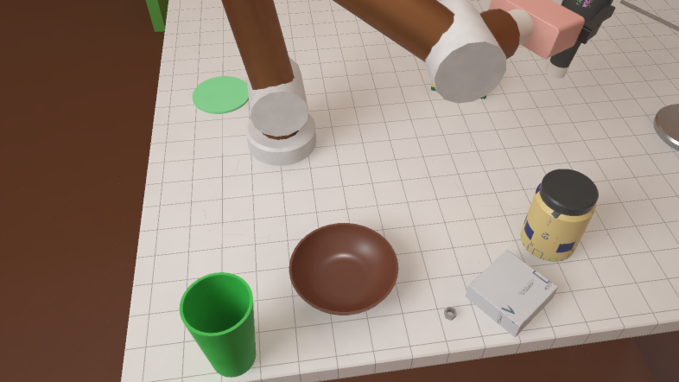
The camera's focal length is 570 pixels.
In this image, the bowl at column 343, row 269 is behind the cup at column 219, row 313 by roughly 4 inches.
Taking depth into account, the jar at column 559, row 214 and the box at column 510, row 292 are 4 inches apart.
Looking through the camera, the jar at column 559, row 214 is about 25 inches away.
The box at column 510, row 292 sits 26 inches from the camera.
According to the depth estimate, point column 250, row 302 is 22 inches from the camera.
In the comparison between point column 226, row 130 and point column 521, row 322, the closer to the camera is point column 521, row 322.
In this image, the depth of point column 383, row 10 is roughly 23 inches.
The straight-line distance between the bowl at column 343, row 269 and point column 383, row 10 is 12 inches.
